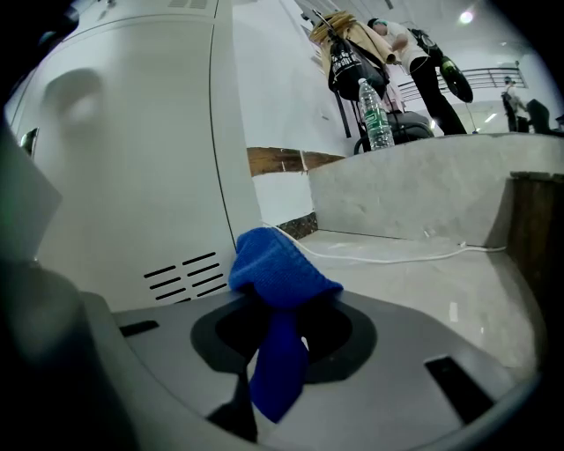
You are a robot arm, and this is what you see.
| the cloth seen at (278, 269) depth value | 3.3 in. |
| depth reading for the spot at (319, 230) | 25.9 in. |
| depth reading for the spot at (372, 181) | 15.8 in. |
| d(the spot at (267, 168), the cloth seen at (278, 269)) | 24.1 in. |
| the spot at (350, 107) distance from lens | 45.2 in. |
